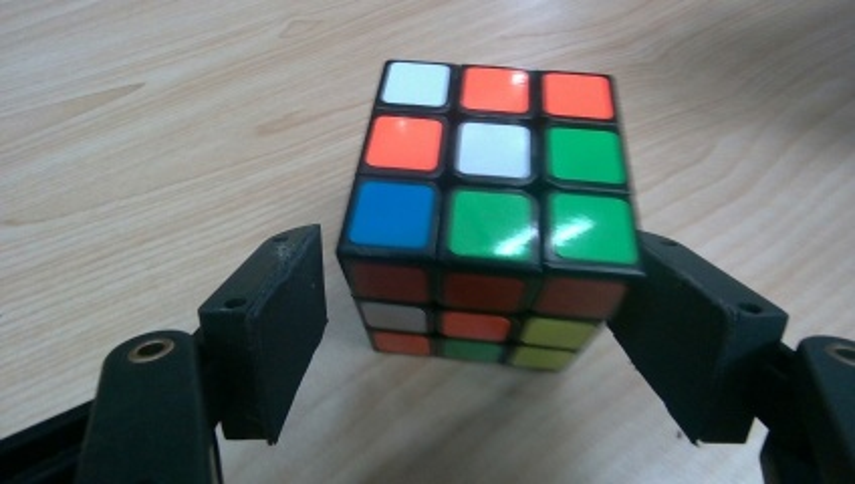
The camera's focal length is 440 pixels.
To fit around the multicoloured plastic puzzle cube, the fingers should spread 53 millimetres.
